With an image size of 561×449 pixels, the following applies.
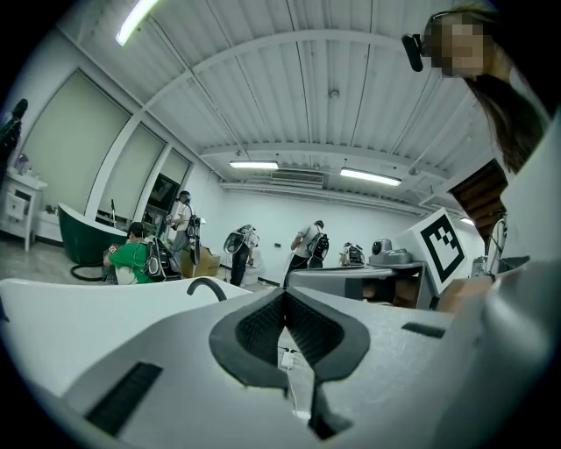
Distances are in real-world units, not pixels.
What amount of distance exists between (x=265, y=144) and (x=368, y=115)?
190.7cm

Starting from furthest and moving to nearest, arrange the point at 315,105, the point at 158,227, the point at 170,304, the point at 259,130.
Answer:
the point at 158,227
the point at 259,130
the point at 315,105
the point at 170,304

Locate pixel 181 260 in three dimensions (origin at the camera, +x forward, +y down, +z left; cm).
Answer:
(224.8, 77.7, 202.7)

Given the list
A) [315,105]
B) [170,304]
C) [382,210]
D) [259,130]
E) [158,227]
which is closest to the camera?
[170,304]

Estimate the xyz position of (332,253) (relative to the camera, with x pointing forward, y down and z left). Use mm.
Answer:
(3284, 820, -1339)

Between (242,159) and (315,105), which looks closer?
(315,105)

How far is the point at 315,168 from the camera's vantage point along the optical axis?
2.83m

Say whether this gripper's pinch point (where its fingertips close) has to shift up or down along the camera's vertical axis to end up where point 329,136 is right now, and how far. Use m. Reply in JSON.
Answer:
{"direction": "up", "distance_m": 1.543}

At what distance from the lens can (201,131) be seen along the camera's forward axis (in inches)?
89.99

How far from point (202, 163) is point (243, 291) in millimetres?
3751

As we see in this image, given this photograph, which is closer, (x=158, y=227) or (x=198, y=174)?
(x=158, y=227)

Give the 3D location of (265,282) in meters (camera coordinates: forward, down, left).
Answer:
(3.330, 1.608, 0.432)

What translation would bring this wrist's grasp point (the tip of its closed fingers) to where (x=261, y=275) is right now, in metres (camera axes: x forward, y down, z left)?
(3.416, 1.437, 0.559)

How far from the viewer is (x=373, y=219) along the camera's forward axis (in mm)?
3201

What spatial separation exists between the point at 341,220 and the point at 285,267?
1948mm

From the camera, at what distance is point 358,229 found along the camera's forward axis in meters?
3.25

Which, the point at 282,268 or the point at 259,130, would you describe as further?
the point at 282,268

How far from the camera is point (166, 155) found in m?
2.23

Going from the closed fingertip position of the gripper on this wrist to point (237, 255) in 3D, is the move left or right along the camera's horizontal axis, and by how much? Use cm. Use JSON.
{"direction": "left", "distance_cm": 83.5}

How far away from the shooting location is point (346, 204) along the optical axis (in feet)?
11.32

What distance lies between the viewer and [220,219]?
4.20 meters

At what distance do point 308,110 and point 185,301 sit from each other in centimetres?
263.0

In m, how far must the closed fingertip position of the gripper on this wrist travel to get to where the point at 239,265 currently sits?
2.55

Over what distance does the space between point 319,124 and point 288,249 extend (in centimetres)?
293.2

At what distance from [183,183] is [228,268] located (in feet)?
8.88

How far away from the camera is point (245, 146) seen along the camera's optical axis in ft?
8.43

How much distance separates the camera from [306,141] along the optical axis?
2.23 meters
